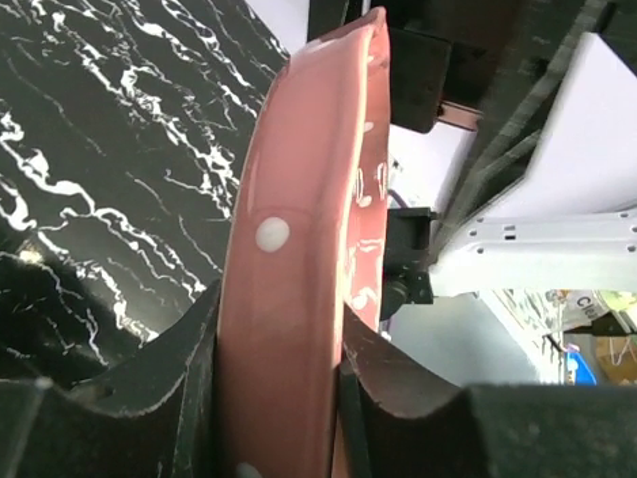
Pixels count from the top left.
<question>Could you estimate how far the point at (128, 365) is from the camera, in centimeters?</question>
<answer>8.4</answer>
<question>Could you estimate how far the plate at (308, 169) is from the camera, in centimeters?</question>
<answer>10.4</answer>
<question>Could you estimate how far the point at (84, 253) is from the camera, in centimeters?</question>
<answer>40.0</answer>
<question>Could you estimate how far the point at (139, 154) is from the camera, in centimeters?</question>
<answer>46.9</answer>
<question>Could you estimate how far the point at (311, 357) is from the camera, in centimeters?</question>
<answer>9.4</answer>
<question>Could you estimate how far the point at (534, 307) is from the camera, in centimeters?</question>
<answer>99.3</answer>
